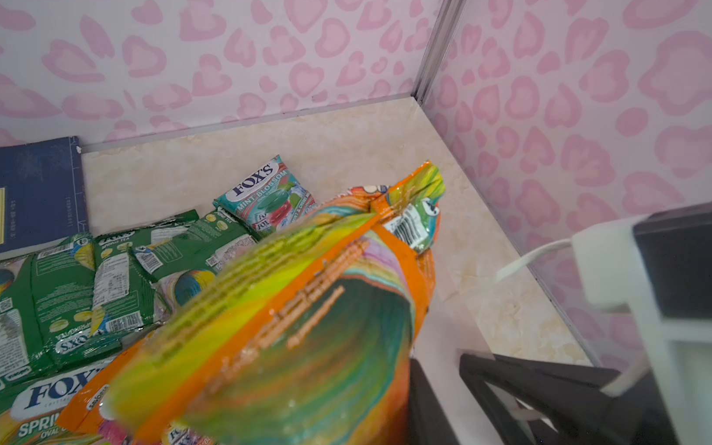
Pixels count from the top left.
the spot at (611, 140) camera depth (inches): 16.2
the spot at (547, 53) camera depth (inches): 17.8
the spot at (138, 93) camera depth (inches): 19.5
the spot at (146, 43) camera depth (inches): 17.4
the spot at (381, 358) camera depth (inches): 2.8
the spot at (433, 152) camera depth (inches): 24.8
